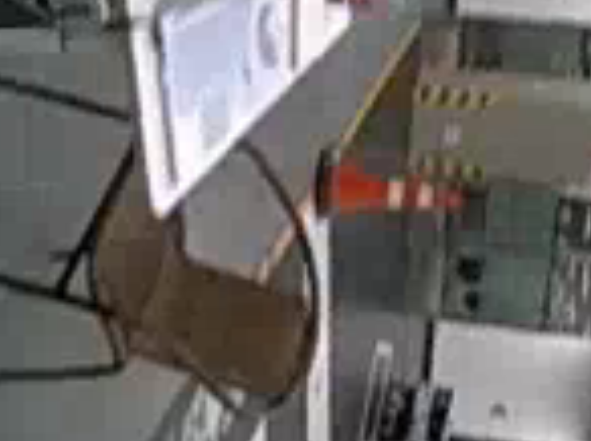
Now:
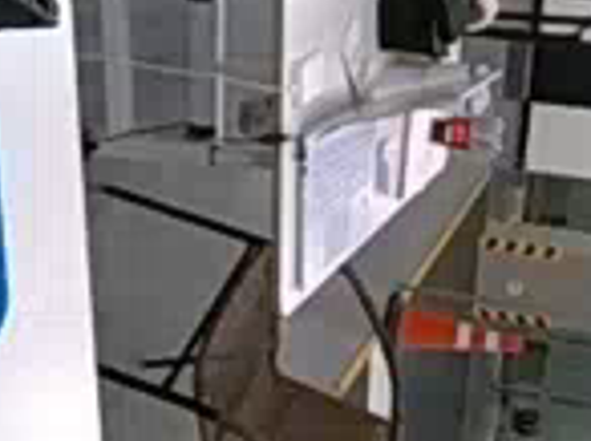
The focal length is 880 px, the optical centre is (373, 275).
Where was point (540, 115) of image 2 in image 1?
out of view
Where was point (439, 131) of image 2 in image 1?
out of view
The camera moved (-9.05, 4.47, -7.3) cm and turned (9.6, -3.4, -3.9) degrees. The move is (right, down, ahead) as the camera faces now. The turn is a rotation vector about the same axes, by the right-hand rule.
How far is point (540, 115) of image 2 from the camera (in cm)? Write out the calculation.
Same point in image 1: out of view, so can't triangulate
Depth ≈ 985.9 cm
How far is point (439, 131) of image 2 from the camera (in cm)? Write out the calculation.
Same point in image 1: out of view, so can't triangulate
Depth ≈ 212.4 cm
